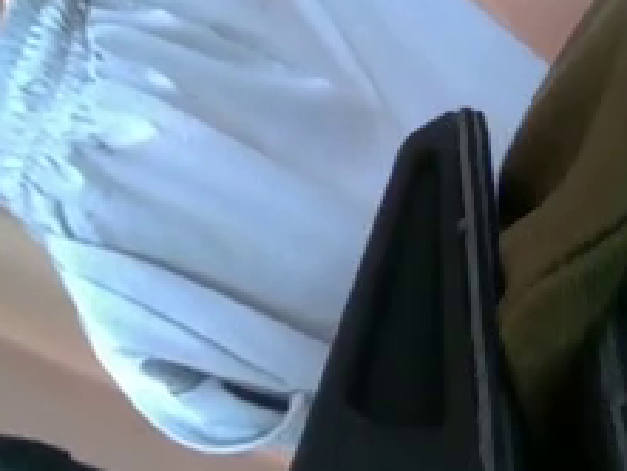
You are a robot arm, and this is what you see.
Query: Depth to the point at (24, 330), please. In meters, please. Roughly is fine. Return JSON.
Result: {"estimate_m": 0.82}
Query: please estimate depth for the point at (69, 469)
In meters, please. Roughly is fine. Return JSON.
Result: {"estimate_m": 0.58}
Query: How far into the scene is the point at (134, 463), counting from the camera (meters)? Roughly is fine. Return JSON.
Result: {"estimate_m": 0.94}
